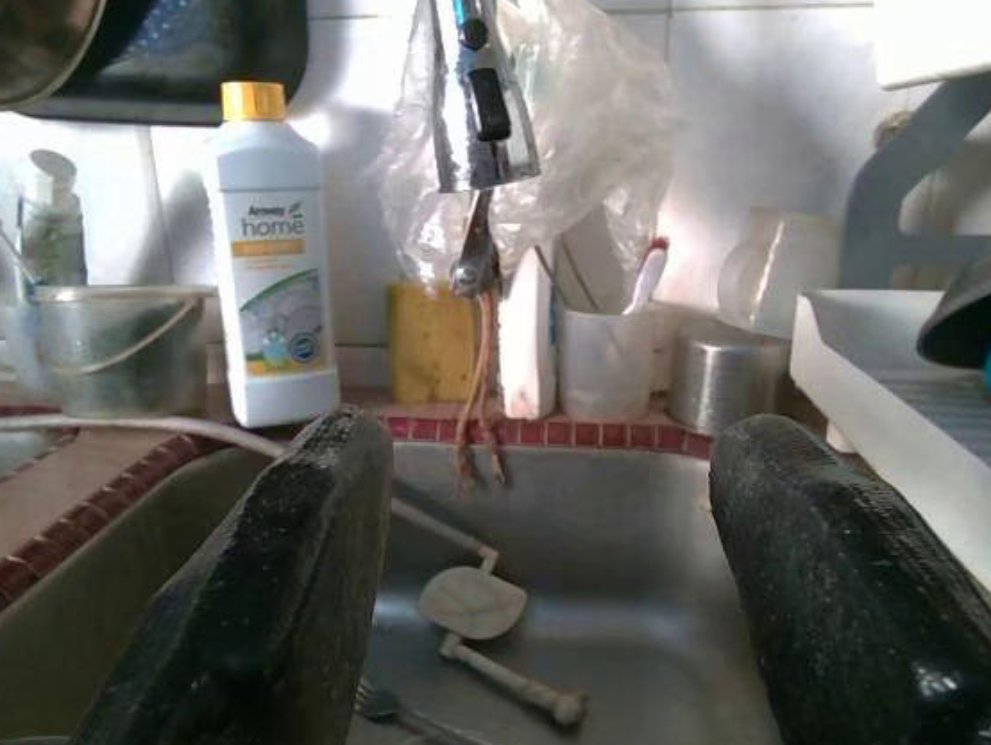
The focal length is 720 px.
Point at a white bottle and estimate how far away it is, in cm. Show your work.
Position in the image: (263, 171)
Opposite edges: (255, 82), (283, 423)
Span in the image = sqrt((283 - 255)^2 + (423 - 82)^2) = 342 px
Real span ≈ 23.0 cm
Distance from the camera = focal length * real span / span in the image = 720 * 23.0 / 342 = 48.4 cm
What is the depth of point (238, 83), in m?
0.468
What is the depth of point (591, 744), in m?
0.450
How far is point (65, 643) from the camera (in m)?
0.367
